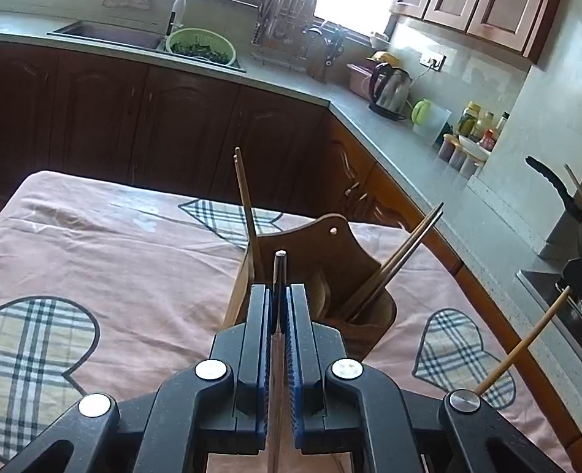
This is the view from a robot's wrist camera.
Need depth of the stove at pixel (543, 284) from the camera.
around 72.1 cm

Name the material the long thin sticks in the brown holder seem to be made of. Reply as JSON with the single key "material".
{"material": "wood"}

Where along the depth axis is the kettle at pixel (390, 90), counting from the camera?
around 158.3 cm

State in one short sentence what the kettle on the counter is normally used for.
It is normally used for boiling water.

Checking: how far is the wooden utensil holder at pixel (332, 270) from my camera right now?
around 38.0 cm

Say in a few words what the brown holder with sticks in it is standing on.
A table with a pinkish tablecloth.

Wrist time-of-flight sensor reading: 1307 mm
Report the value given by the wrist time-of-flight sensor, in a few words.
1307 mm

